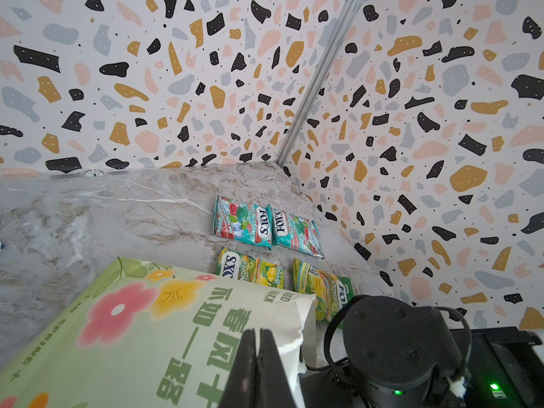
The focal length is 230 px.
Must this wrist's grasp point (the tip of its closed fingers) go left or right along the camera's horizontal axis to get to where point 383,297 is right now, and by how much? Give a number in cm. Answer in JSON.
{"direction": "right", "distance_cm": 9.3}

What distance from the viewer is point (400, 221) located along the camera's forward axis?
68.0 centimetres

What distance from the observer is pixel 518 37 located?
503 mm

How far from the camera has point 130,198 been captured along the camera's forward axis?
1.601 feet

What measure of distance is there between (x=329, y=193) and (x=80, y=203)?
698 mm

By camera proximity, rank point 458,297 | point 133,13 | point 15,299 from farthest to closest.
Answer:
point 458,297 > point 133,13 > point 15,299

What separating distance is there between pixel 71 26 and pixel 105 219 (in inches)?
11.92

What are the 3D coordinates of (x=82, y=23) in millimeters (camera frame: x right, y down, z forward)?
(-310, -275, 373)

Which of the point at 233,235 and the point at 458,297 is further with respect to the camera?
the point at 458,297

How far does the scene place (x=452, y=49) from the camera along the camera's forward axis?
1.865ft

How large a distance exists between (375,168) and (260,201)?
0.357 meters

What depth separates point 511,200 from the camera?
0.531 metres

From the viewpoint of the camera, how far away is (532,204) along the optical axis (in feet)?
1.676

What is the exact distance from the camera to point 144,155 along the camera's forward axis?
579 mm

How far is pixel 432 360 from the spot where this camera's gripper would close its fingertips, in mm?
126

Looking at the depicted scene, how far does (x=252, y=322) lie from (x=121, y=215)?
0.397 metres

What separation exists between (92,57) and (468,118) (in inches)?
31.17

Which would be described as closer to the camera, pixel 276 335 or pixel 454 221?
pixel 276 335

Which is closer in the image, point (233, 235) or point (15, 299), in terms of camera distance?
point (15, 299)

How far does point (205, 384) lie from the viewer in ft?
0.511

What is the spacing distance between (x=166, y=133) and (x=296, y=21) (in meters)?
0.429

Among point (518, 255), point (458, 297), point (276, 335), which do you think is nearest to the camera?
point (276, 335)

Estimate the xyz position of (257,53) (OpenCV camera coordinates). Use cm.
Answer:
(-3.9, -35.7, 60.0)

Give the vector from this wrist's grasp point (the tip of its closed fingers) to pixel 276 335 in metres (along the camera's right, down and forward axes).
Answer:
(0.008, 0.033, 0.070)

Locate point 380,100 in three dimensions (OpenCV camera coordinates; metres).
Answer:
(0.306, -0.270, 0.677)

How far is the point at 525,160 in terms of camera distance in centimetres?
51.2

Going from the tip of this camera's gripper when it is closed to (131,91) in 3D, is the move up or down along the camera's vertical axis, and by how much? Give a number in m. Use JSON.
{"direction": "up", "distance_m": 0.274}
